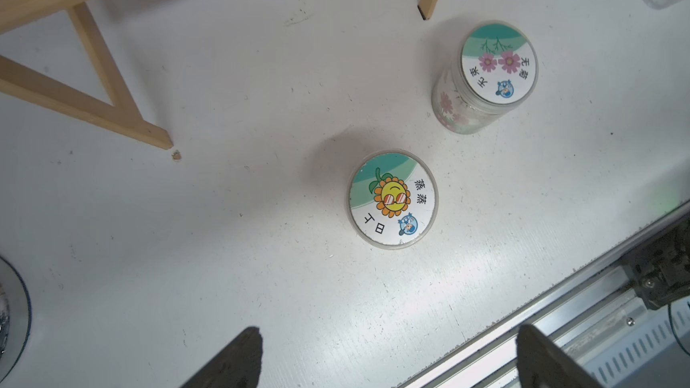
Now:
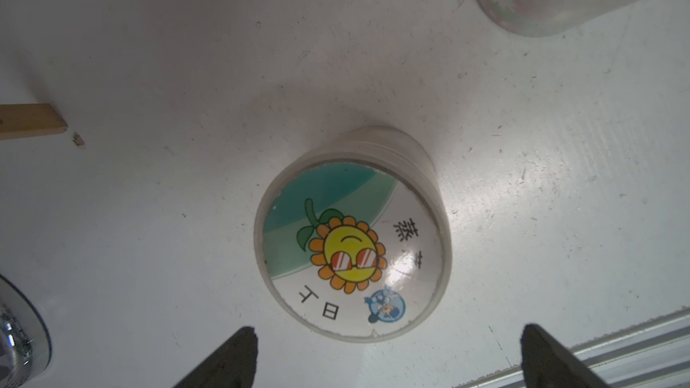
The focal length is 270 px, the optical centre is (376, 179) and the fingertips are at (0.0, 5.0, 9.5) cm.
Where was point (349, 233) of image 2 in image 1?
[394, 185]
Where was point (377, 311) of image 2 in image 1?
[403, 228]
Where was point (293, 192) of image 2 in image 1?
[371, 164]
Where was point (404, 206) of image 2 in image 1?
[419, 173]
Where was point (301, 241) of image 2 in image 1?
[370, 188]
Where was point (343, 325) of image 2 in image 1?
[385, 237]
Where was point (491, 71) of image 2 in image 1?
[443, 146]
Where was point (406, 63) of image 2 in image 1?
[403, 138]
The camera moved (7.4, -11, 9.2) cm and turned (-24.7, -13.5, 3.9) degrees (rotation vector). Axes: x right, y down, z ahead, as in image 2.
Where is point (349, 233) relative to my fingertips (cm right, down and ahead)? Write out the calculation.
Match in image 1: (394, 185)
Lens distortion: small
With the camera's turn undone = (394, 185) rotated by (24.7, 13.5, -3.9) degrees = (462, 55)
Shift in y = 55 - 233 = -178 px
Pixels from centre = 55 - 179 = -124 px
Depth = (focal length · move down - pixels from centre · move ahead) / shift = (270 · (-11) - (-124) · 9.2) / (-178) = (-2970 - (-1140.8)) / (-178) = -1829.2 / (-178) = 10.3 cm
Right of the camera ≈ -1.0 cm
Down from the camera ≈ 1.9 cm
From the fingertips = (right, down, depth) - fingertips = (-1.0, 1.9, 10.3) - (0.0, 5.0, 9.5) = (-1.0, -3.1, 0.8) cm
Between the fingers? no
